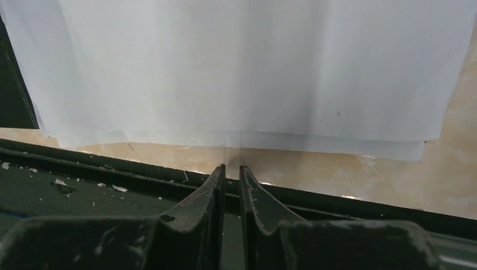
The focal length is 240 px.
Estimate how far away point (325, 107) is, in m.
0.120
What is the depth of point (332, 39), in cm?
10.8
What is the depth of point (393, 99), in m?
0.110
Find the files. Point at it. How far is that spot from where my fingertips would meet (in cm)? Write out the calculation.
Where the fingertips would meet: at (232, 170), depth: about 14.9 cm
Files: at (247, 67), depth: about 12.3 cm
Ahead = object depth - fingertip depth = 12.3 - 14.9 = -2.6 cm
Right of the fingertips: about 0.9 cm
Down from the fingertips: about -5.5 cm
Distance = sqrt(ahead^2 + right^2 + down^2) = sqrt((-2.6)^2 + 0.9^2 + (-5.5)^2) = 6.1 cm
